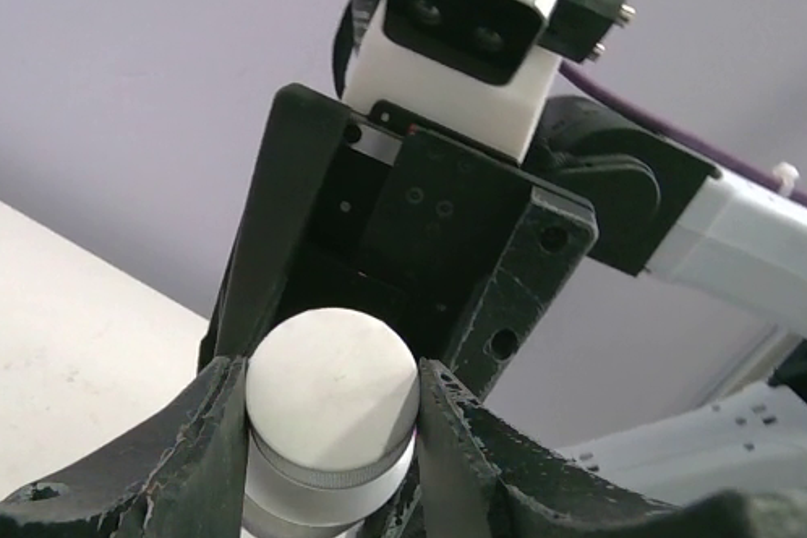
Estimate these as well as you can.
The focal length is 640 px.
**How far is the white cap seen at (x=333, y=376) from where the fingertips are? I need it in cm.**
1.0 centimeters

